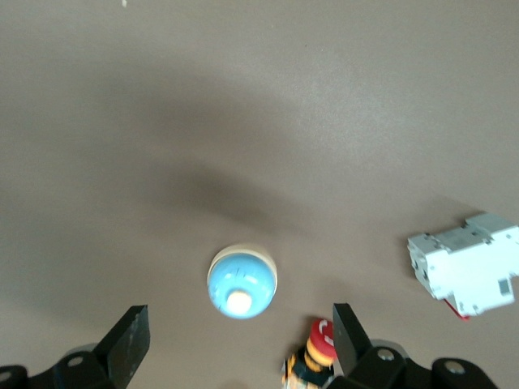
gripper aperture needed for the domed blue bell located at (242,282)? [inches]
I'd estimate 2.3 in.
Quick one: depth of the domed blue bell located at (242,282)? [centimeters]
I'd estimate 25.6 cm.
